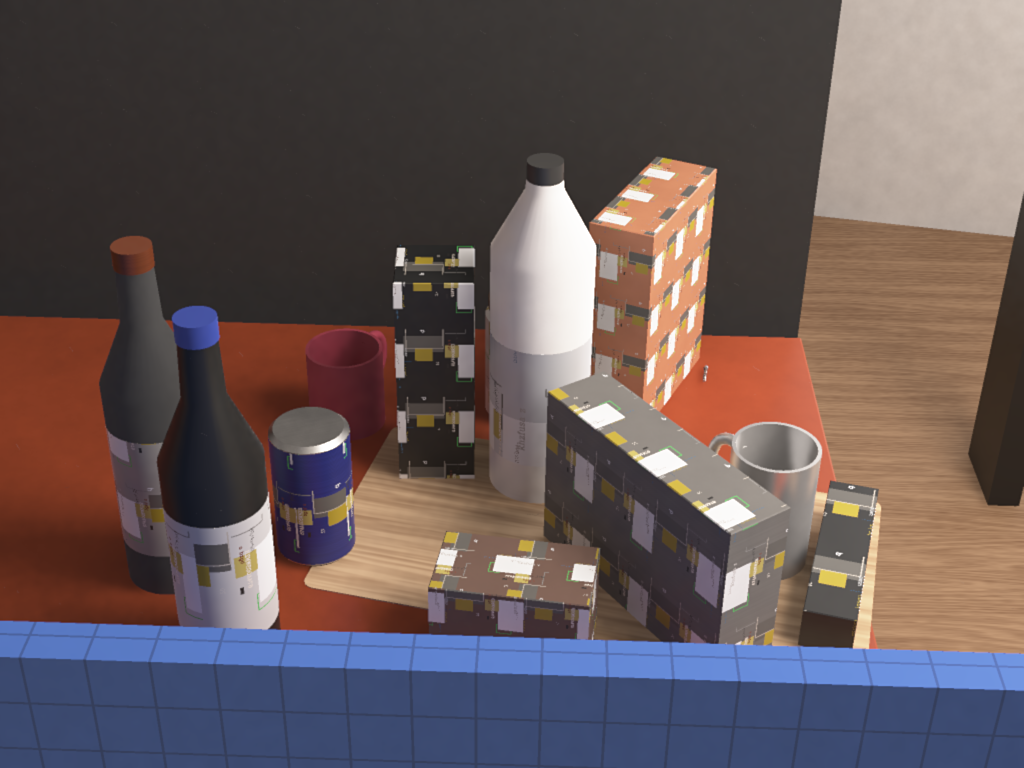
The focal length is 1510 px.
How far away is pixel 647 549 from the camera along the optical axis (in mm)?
1171

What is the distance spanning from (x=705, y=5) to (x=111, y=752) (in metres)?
1.087

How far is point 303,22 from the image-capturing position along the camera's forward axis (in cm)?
150.8

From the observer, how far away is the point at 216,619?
111.6 cm

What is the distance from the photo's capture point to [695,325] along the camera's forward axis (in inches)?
59.66

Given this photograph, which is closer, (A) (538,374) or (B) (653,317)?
(A) (538,374)

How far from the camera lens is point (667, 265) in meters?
1.379

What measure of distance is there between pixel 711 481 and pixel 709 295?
1.852 ft

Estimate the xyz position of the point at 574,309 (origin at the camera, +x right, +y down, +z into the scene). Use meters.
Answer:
(0.052, -0.062, 1.250)

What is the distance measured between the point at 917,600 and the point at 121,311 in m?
1.823

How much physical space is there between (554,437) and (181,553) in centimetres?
32.1

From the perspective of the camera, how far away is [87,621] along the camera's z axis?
1.210 meters

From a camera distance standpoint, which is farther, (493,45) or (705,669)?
(493,45)

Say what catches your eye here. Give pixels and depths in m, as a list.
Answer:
- bottle [140, 411]: 1.141 m
- can [312, 485]: 1.219 m

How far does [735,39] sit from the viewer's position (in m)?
1.502

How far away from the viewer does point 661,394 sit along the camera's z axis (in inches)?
57.73

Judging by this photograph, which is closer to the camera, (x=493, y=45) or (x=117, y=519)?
(x=117, y=519)

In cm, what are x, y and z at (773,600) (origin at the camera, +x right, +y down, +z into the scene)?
(19.8, 16.4, 114.3)
